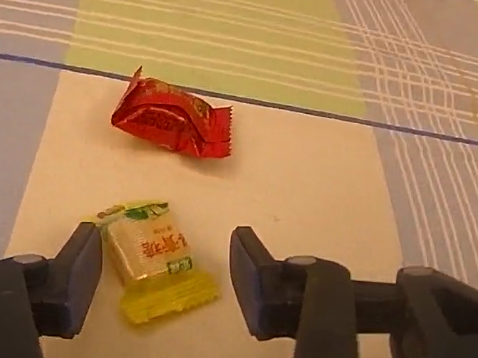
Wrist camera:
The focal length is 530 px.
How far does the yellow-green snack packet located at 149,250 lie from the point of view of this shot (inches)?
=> About 6.5 inches.
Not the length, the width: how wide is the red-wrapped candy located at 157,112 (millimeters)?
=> 23 millimeters wide.
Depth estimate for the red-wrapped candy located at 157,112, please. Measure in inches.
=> Looks like 7.9 inches.
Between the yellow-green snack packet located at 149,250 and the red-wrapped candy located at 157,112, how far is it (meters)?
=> My estimate is 0.057 meters.
